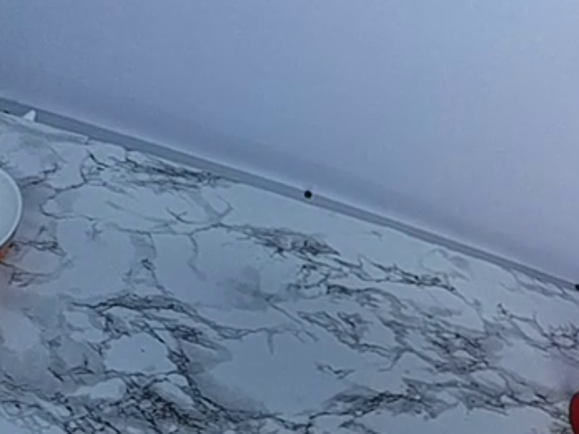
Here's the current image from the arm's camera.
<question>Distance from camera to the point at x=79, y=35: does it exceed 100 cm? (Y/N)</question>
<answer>N</answer>
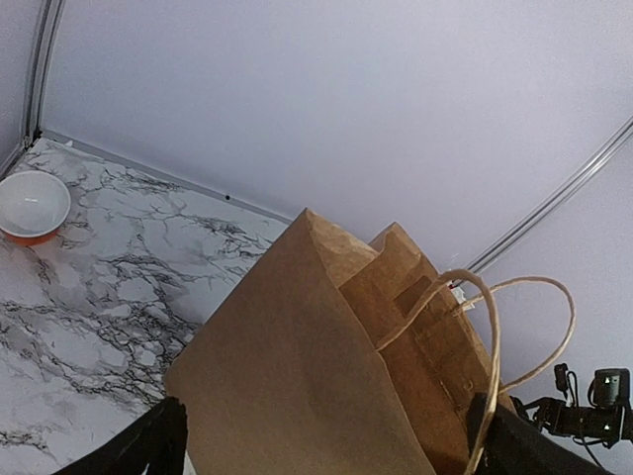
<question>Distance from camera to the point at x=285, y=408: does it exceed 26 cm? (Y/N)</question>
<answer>N</answer>
